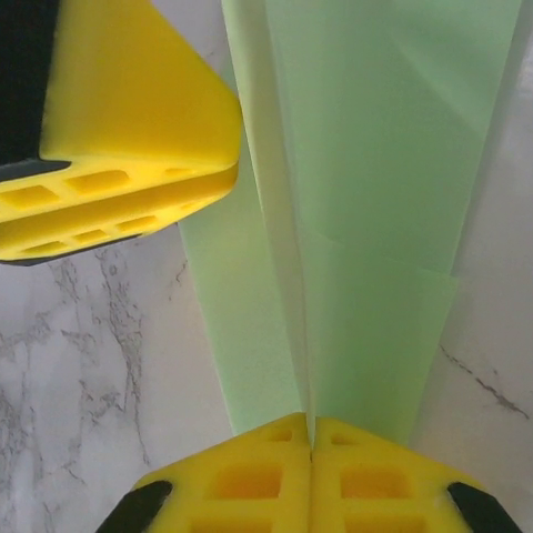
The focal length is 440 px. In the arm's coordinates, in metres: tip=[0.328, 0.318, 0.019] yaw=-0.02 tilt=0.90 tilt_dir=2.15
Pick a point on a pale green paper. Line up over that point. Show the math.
Pale green paper: pixel (399, 168)
Going straight down, the gripper lands at: (328, 436)
Error right in the image ≈ 0.022 m
Error up in the image ≈ 0.058 m
Image right, in the arm's axes = (cos(yaw), sin(yaw)) = (cos(-0.02), sin(-0.02)) = (1.000, -0.020)
Image up, in the arm's axes = (-sin(yaw), cos(yaw)) = (0.020, 1.000)
Move = error right * image right + error up * image up = 0.022 * (1.000, -0.020) + 0.058 * (0.020, 1.000) = (0.023, 0.058) m
Goal = tip + move = (0.328, 0.318) + (0.023, 0.058) = (0.351, 0.376) m
Length of the move = sqrt(0.023^2 + 0.058^2) = 0.062 m
Already lined up (within 0.02 m)? 0.062 >= 0.02, so no
